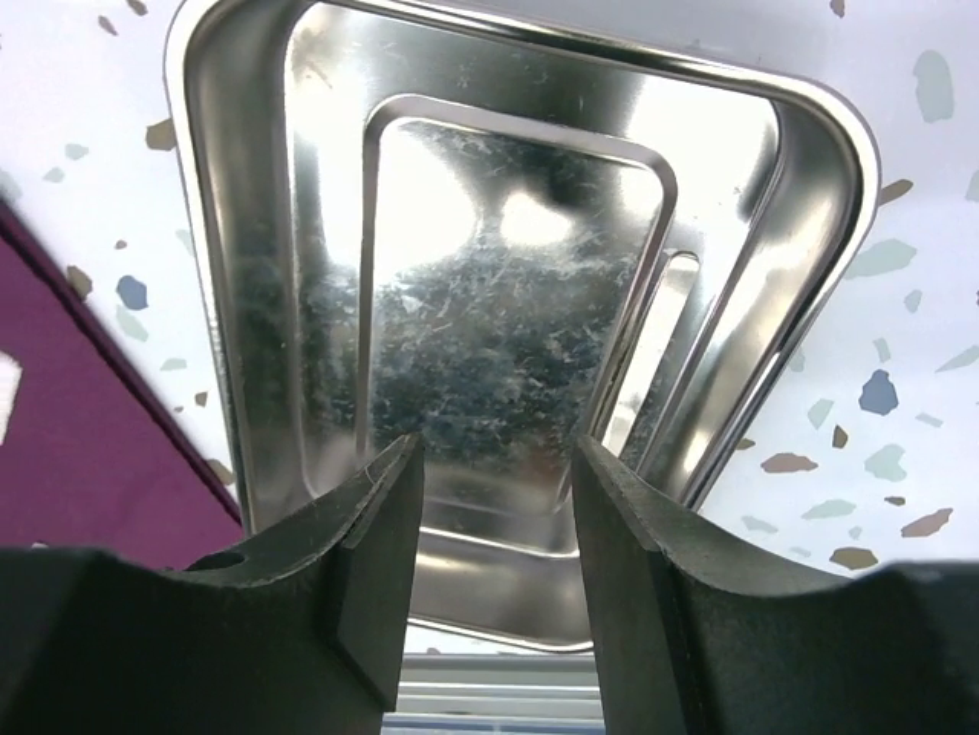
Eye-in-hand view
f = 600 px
<question>How far to the left or right of where the gripper is pointing is the maroon cloth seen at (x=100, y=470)? Answer in a sentence.</question>
<answer>The left-right offset of the maroon cloth with respect to the end effector is 7.7 in left.</answer>
<question>Depth to the maroon cloth, please. Answer in a sentence.</question>
<answer>From the look of it, the maroon cloth is 11.5 in from the camera.</answer>
